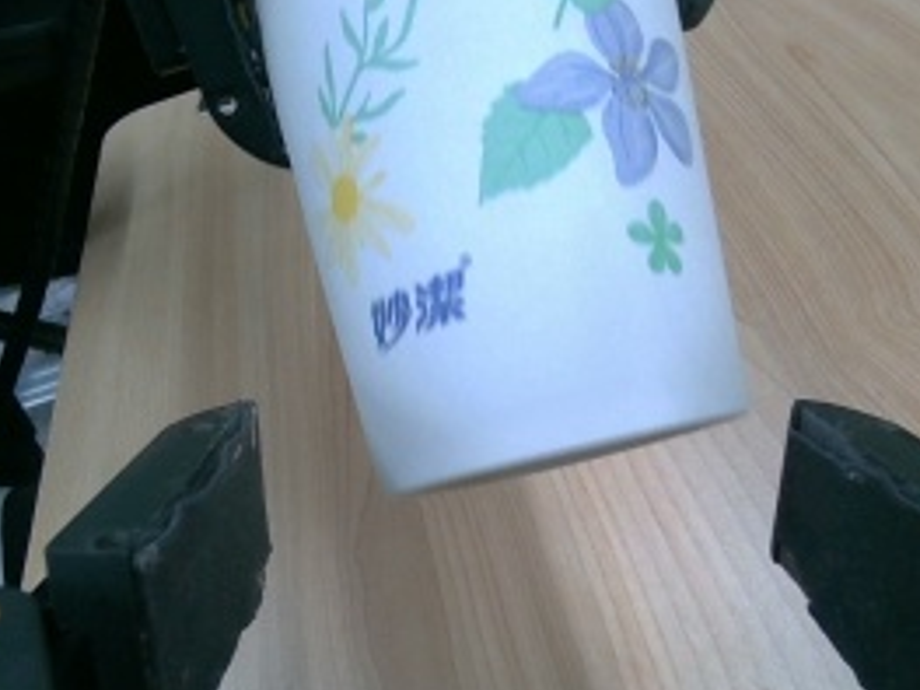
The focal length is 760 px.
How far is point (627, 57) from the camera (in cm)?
9.4
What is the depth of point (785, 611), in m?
0.190
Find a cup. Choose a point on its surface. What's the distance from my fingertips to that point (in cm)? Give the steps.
Where the fingertips would meet: pixel (520, 454), depth ≈ 11.2 cm
Cup: pixel (508, 236), depth ≈ 8.8 cm
Ahead = object depth - fingertip depth = 8.8 - 11.2 = -2.4 cm
Right of the fingertips ≈ -0.3 cm
Down from the fingertips ≈ -2.7 cm
Distance = √(ahead² + right² + down²) = √((-2.4)² + (-0.3)² + (-2.7)²) = 3.6 cm
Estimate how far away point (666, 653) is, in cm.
19.1
